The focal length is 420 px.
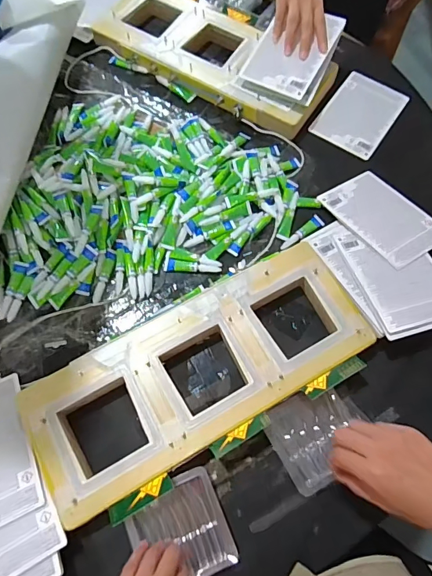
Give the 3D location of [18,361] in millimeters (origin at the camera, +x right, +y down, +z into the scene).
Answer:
(-261, 97, 563)

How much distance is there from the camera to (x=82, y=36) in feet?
2.532

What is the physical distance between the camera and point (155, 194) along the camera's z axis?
2.045ft

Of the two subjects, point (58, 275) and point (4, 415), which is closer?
point (4, 415)

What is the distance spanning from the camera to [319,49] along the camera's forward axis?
66.8 cm

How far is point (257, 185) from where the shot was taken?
0.648 metres

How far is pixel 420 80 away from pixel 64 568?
7.465 feet

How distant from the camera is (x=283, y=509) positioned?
0.499 meters

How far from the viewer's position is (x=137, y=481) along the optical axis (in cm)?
48.0

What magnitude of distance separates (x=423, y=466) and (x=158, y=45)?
749 mm

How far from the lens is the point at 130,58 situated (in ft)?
2.449

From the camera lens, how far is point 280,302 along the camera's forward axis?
1.949ft

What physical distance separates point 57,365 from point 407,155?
645 mm

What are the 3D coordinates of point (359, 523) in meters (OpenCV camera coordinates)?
(0.166, 0.273, 0.486)

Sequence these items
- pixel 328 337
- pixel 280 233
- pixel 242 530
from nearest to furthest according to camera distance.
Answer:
pixel 242 530 < pixel 328 337 < pixel 280 233

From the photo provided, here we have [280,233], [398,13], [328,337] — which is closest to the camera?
[328,337]

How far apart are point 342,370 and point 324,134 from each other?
41.5cm

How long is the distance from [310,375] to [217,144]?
39.9 cm

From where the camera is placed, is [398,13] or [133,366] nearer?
[133,366]

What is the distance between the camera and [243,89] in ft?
2.257

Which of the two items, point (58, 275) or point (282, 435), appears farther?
point (58, 275)

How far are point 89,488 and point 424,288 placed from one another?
48.0cm

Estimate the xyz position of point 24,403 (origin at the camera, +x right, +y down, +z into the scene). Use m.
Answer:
(-0.229, 0.138, 0.509)
